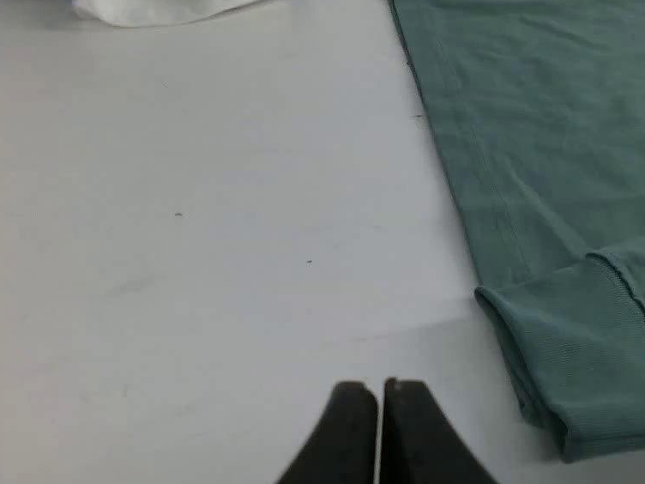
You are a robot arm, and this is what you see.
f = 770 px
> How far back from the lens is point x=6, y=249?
Somewhere near 14.2 in.
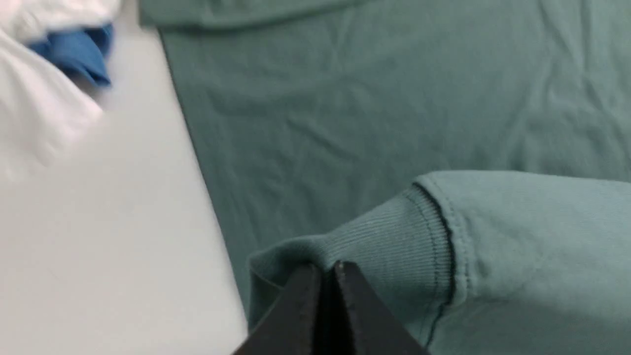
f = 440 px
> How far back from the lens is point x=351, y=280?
Somewhere near 4.0 in.
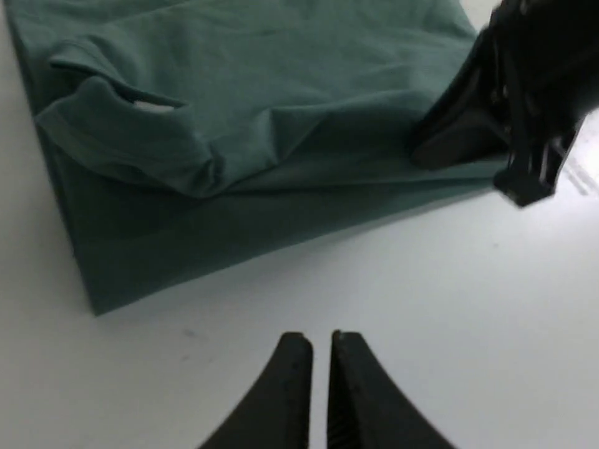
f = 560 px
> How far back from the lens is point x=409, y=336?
Somewhere near 13.9 in.
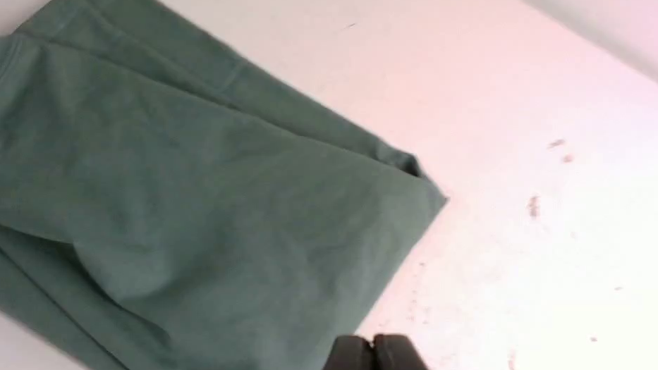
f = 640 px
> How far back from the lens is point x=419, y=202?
Somewhere near 18.4 in.
